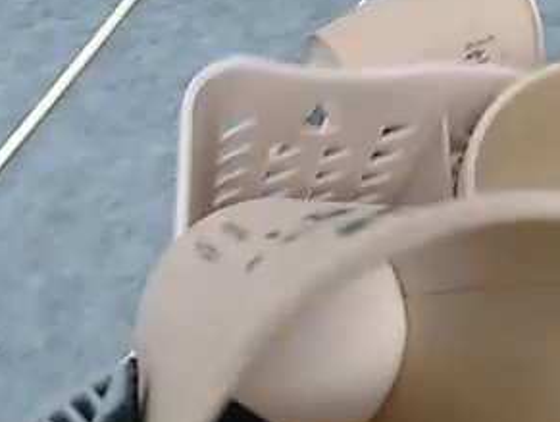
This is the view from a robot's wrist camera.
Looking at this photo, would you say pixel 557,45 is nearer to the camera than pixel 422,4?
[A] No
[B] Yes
A
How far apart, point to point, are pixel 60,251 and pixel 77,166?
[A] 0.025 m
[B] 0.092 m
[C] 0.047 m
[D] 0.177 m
C
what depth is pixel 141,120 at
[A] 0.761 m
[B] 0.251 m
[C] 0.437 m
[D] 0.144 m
C
